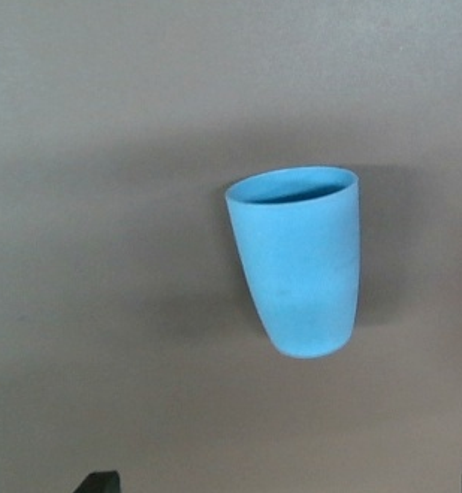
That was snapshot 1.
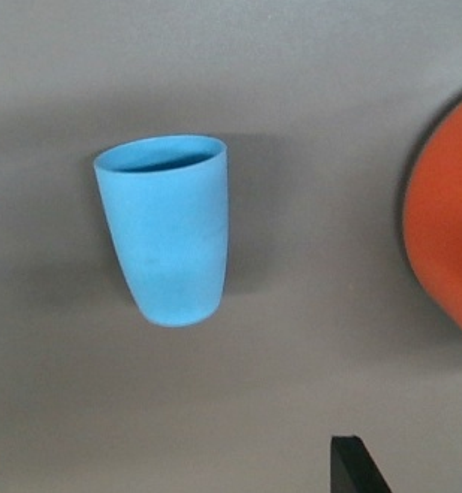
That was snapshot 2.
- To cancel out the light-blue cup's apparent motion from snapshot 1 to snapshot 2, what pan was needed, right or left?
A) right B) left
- B
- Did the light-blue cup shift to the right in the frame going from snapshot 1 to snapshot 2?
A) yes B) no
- B
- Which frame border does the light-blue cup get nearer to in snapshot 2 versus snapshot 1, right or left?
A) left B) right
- A
